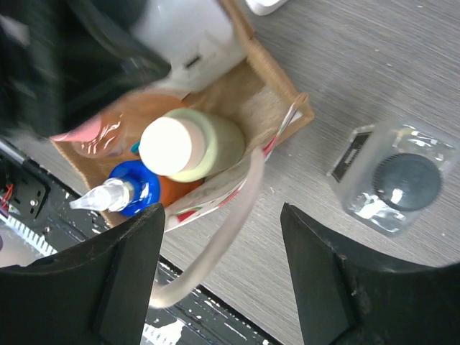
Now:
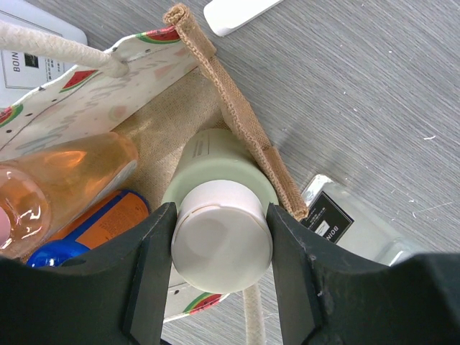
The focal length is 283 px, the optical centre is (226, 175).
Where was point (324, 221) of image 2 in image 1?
[353, 149]
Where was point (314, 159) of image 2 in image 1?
[352, 115]
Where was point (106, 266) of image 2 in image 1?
on the gripper
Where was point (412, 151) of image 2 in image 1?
[459, 98]
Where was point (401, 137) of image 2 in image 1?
[443, 85]
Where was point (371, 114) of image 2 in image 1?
[406, 67]
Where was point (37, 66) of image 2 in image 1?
hidden
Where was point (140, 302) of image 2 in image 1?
on the gripper
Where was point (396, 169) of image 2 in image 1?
[442, 118]
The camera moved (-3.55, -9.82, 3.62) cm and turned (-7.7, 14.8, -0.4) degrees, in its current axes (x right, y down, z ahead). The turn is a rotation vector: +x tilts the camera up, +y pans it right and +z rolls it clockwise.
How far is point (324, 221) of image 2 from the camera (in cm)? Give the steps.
Same point in image 1: (353, 149)
Lens distortion: small
Without the rotation = (353, 149) rotated by (7.7, -14.8, 0.4) degrees = (275, 114)
Parallax in y = 114 - 221 = -107 px
Pixels from centre = 114 - 175 = -61 px
Depth = (focal length * move down - pixels from centre * move ahead) / parallax = (283 * (-9.82) - (-61) * 3.62) / (-107) = (-2779.06 - (-220.82)) / (-107) = -2558.24 / (-107) = 23.9 cm
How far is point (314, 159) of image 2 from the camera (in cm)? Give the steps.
Same point in image 1: (352, 115)
Lens distortion: small
Without the rotation = (352, 115) rotated by (7.7, -14.8, 0.4) degrees = (275, 81)
Parallax in y = 81 - 159 = -78 px
Pixels from centre = 81 - 175 = -94 px
Depth = (focal length * move down - pixels from centre * move ahead) / parallax = (283 * (-9.82) - (-94) * 3.62) / (-78) = (-2779.06 - (-340.28)) / (-78) = -2438.78 / (-78) = 31.3 cm
